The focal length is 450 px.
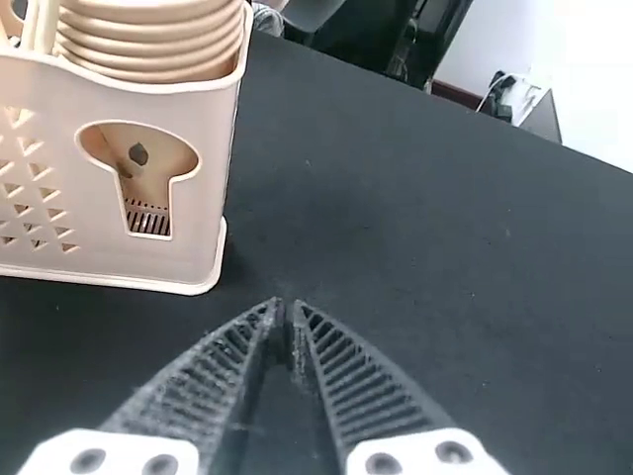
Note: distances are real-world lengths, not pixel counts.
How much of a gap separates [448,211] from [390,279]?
94 mm

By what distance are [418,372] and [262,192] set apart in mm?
168

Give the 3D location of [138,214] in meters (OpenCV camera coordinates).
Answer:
(-0.089, -0.009, 0.233)

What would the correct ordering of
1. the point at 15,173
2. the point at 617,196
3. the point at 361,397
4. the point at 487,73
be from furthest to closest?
1. the point at 487,73
2. the point at 617,196
3. the point at 15,173
4. the point at 361,397

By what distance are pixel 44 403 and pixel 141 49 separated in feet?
0.609

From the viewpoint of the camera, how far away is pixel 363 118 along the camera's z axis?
0.422 metres

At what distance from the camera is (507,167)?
42.3 centimetres

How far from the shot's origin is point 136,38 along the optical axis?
0.479ft

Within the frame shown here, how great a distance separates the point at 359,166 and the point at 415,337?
154 millimetres

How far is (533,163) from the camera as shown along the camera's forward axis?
435 millimetres

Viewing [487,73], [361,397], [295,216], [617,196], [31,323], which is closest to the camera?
[361,397]

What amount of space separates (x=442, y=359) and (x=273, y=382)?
111mm

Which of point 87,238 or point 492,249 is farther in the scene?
point 492,249

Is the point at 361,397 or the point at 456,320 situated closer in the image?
the point at 361,397

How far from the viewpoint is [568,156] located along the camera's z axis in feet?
1.487

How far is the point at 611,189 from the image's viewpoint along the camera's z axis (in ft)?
1.430

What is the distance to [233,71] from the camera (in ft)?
0.545

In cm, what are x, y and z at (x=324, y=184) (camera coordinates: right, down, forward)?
(1.1, -3.8, 36.0)

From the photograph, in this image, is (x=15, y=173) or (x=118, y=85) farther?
(x=15, y=173)

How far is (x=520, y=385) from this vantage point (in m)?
0.291

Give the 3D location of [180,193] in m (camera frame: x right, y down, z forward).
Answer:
(-0.060, -0.018, 0.207)

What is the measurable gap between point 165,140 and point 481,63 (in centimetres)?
170.6

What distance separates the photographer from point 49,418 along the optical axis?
0.226m
